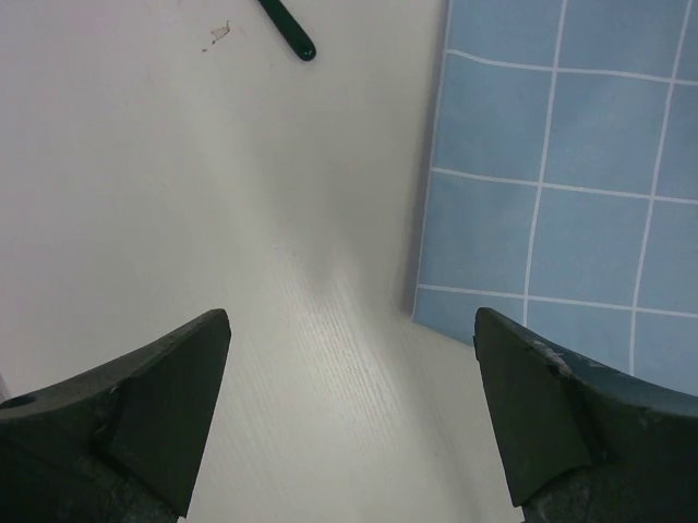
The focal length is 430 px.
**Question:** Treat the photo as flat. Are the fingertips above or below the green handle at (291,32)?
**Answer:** below

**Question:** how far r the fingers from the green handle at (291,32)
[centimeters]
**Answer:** 24 centimeters

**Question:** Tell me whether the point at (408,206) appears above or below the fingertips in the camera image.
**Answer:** above

